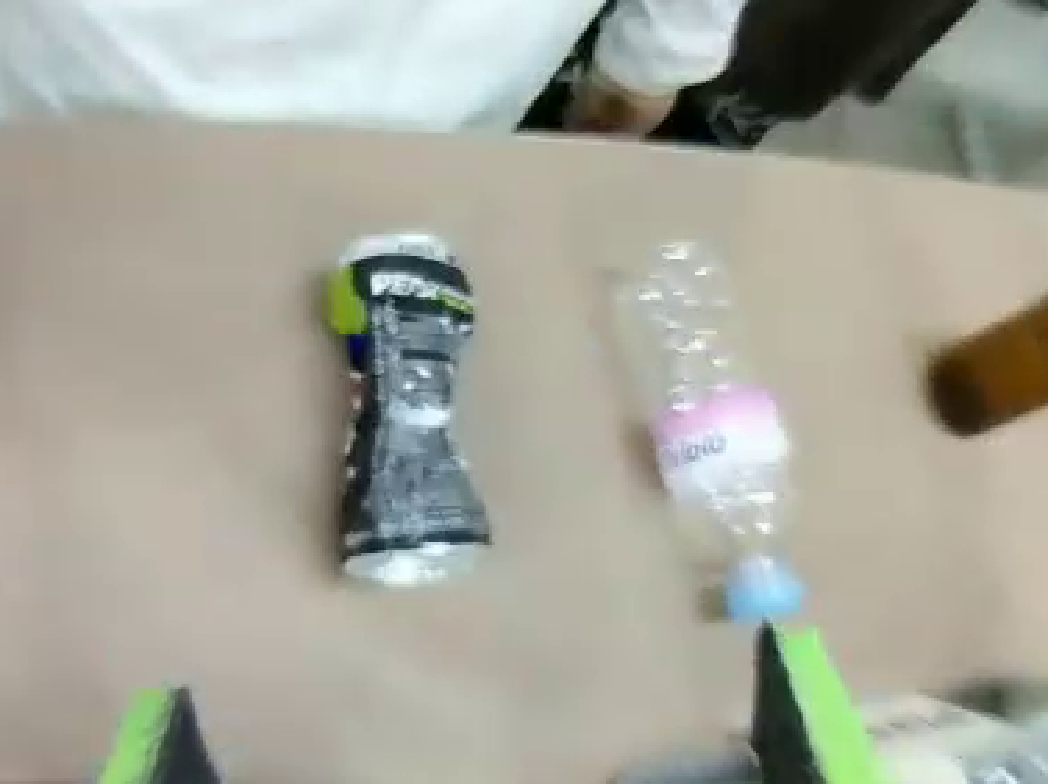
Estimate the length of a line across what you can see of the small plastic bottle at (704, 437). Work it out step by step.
Real size: about 5.5 cm
Edges: (657, 454), (776, 414)
Size in pixels = sqrt((776 - 657)^2 + (454 - 414)^2) = 126 px
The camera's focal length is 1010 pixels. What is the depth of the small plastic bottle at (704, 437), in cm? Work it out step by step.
Depth = focal length * real size / size in pixels = 1010 * 5.5 / 126 = 44.1 cm
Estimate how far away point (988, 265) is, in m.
0.583
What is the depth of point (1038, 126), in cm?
206.0
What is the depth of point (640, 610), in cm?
43.2
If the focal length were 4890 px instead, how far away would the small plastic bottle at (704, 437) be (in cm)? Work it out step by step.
Depth = focal length * real size / size in pixels = 4890 * 5.5 / 126 = 213.5 cm
